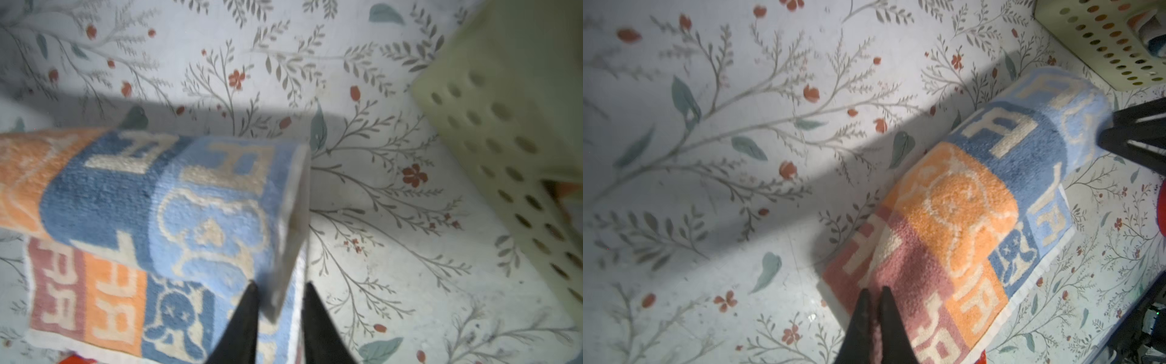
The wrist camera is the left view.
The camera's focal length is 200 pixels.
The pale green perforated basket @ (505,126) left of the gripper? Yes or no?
No
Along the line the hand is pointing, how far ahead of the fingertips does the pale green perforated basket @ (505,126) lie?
1.6cm
